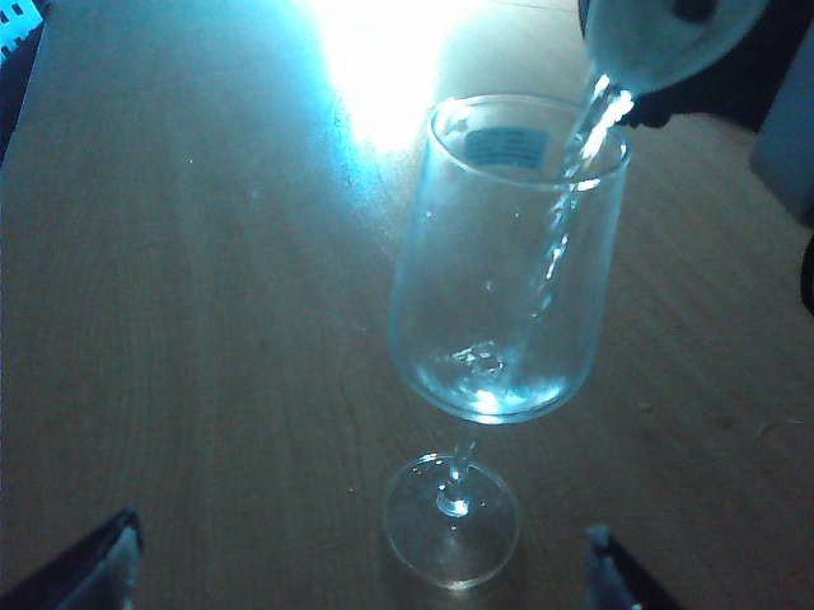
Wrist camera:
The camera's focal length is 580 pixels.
[INFO] gap fingertips the black thermos cup at (668, 40): 0.141 meters
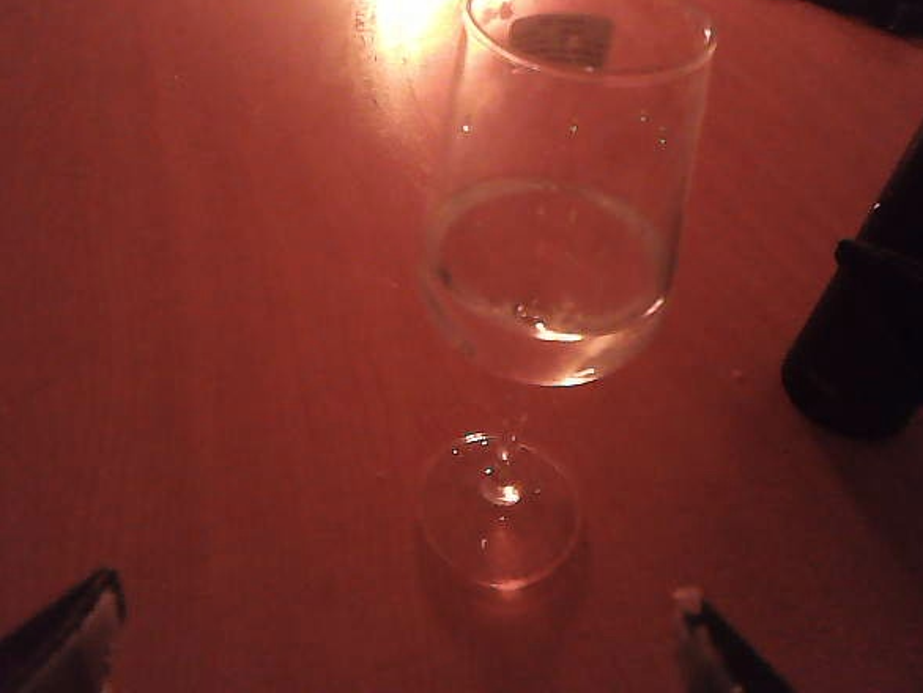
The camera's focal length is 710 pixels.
[INFO] gap fingertips the dark cylinder at (885, 307): 0.287 meters
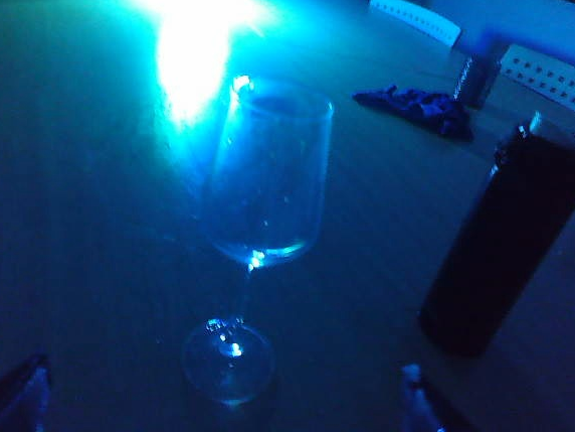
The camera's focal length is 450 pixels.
[INFO] gap fingertips the thermos cup at (500, 240): 0.315 meters
